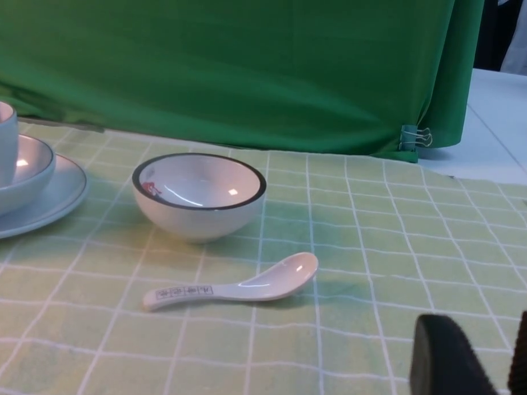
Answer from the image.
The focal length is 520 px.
Should a rope on the handle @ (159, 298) be pulled rightwards to centre it in the frame?
yes

Turn this picture through a full turn: is the handle then on the right or left of it?
left

